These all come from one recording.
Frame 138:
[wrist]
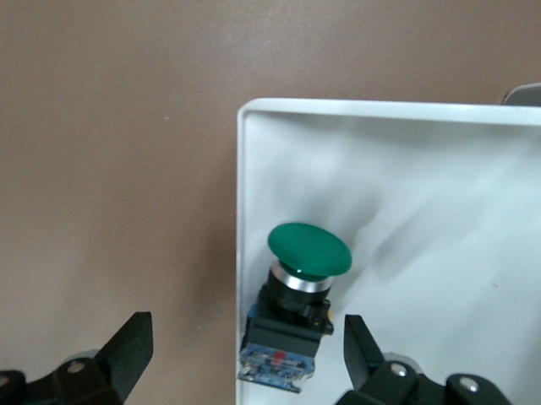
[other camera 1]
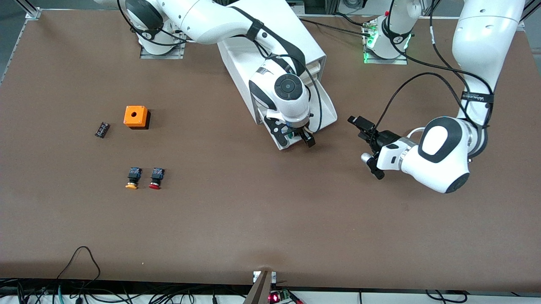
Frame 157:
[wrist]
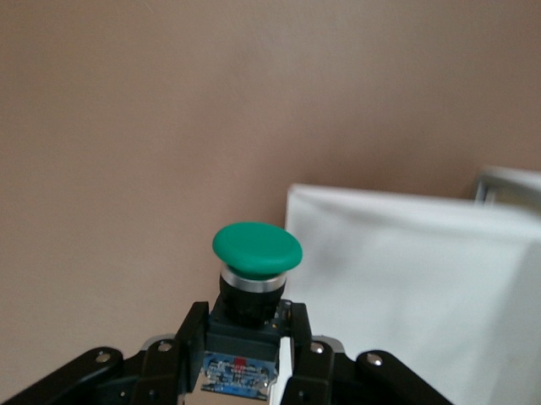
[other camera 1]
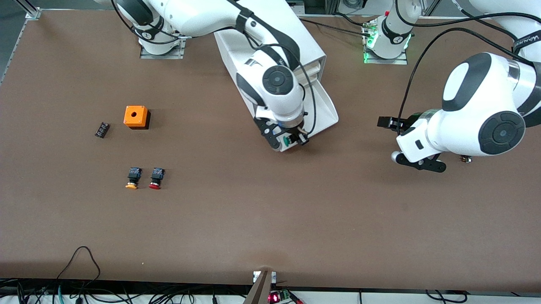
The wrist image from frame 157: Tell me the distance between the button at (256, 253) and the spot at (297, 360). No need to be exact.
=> Just about 43mm.
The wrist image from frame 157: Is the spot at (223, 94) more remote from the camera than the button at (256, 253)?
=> Yes.
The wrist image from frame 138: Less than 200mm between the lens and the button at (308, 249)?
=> Yes.
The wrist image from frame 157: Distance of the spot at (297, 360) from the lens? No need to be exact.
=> Its depth is about 115mm.
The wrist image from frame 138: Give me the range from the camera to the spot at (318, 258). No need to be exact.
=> That's 146mm.
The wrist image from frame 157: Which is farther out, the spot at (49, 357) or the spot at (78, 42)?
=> The spot at (49, 357) is the more distant one.
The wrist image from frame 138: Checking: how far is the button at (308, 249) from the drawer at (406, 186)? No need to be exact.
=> Estimated: 53mm.
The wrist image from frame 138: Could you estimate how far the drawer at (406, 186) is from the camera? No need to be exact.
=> 149mm from the camera.
